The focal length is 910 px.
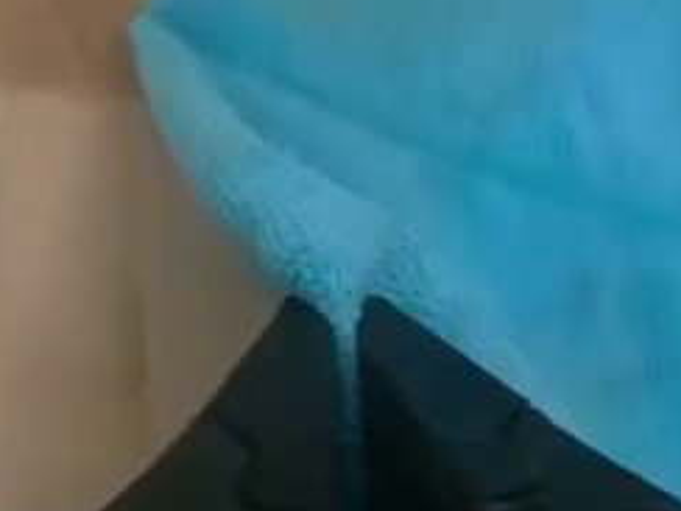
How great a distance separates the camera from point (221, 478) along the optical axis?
0.211 ft

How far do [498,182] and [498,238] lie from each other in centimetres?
1.5

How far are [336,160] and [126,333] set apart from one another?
0.064 m

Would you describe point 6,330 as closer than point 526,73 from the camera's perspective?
Yes

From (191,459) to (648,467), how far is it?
16.0 cm

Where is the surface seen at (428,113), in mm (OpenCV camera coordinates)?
(21, -36, 227)

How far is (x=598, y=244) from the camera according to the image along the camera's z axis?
0.225 metres

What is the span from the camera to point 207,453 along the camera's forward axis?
0.068 meters

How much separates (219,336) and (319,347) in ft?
0.340

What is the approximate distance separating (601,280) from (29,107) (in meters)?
0.139

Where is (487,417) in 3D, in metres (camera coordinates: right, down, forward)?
(0.012, 0.013, 0.076)

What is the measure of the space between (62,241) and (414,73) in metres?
0.098

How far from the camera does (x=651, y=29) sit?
0.260 m

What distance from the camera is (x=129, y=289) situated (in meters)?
0.189

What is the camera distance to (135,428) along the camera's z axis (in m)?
0.178

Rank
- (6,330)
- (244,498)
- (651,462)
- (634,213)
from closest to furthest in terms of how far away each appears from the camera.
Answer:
(244,498)
(6,330)
(651,462)
(634,213)

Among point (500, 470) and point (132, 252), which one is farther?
point (132, 252)

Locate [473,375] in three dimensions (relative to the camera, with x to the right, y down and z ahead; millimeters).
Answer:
(12, 11, 85)

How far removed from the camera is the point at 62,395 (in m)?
0.176

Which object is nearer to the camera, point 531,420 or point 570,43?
point 531,420

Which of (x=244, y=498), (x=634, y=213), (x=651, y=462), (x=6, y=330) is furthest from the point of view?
(x=634, y=213)

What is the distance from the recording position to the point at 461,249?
214 millimetres

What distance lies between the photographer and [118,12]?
215 mm
